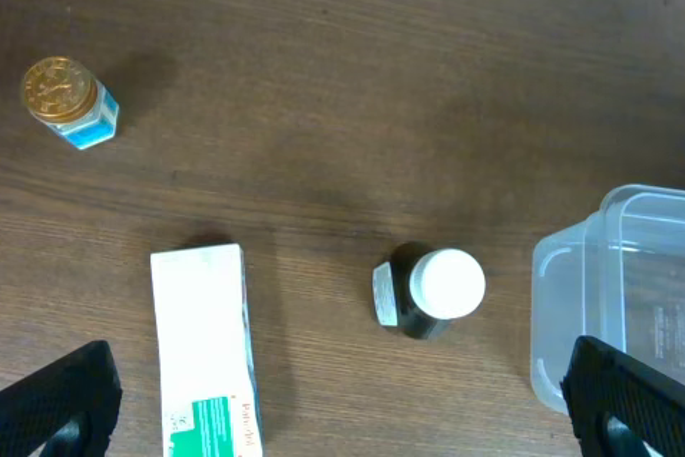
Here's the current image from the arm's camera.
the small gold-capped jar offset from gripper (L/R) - 16 cm to the left
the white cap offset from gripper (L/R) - 4 cm to the right
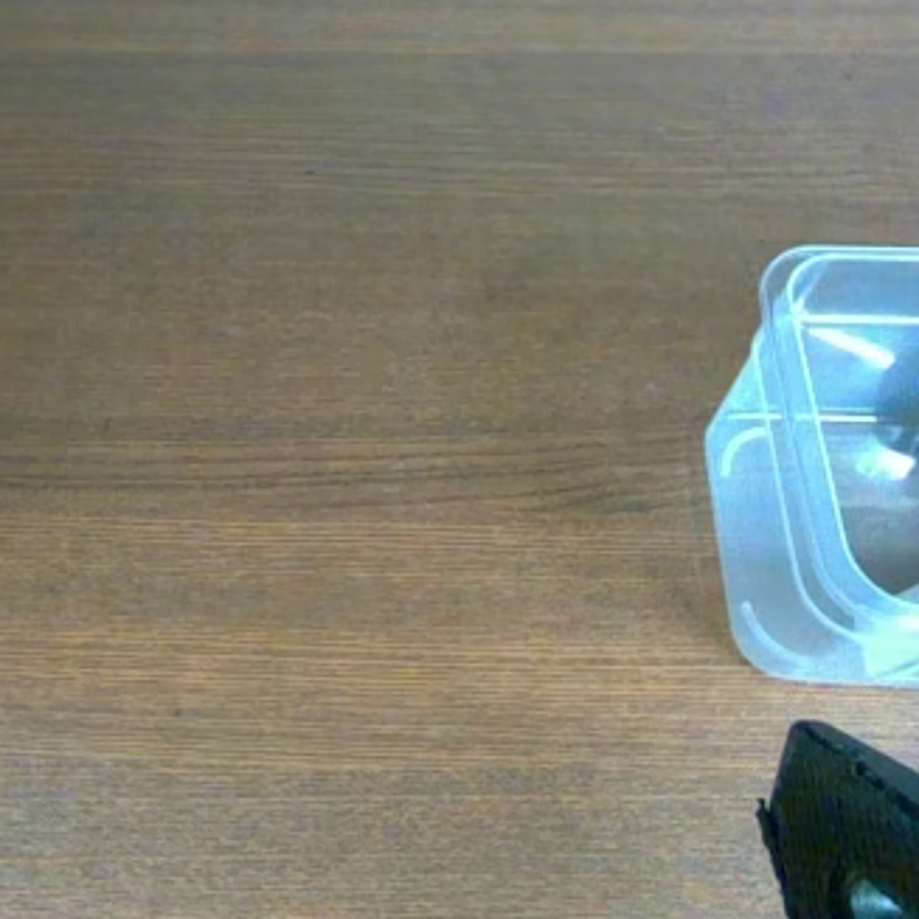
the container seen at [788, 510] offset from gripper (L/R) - 14 cm to the right
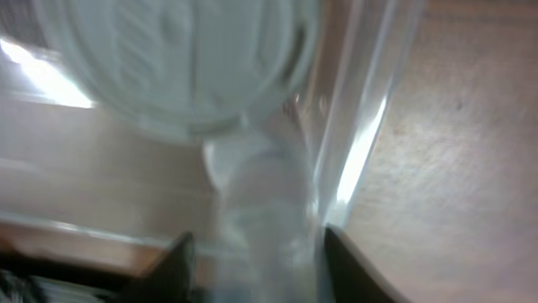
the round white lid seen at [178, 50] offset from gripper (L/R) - 4 cm to the left
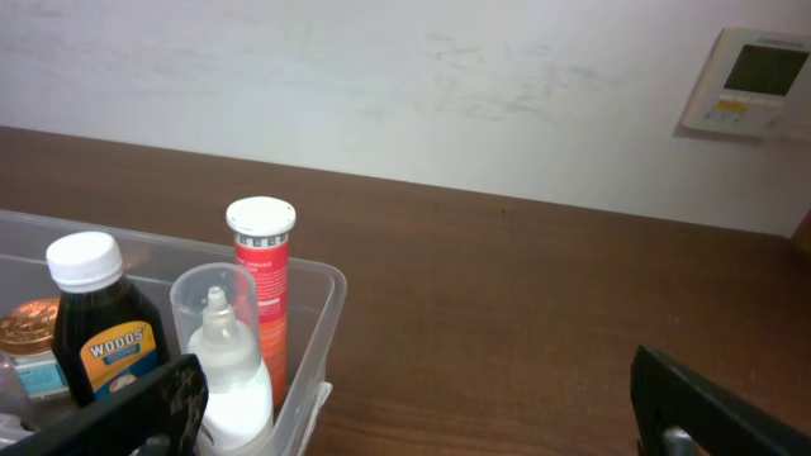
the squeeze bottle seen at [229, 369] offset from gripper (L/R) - 7 cm to the left
